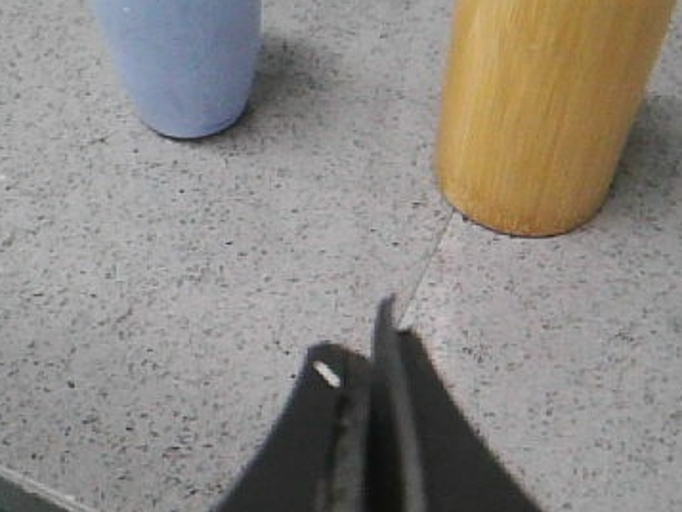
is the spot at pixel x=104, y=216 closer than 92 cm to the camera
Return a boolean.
True

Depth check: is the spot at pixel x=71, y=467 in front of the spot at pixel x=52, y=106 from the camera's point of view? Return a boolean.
True

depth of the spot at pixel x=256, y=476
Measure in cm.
8.5

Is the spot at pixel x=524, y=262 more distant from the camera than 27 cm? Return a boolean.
True

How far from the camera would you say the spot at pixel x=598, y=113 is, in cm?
35.2

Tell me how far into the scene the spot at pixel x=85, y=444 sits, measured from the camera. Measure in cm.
34.7

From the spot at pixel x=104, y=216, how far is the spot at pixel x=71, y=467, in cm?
11.5

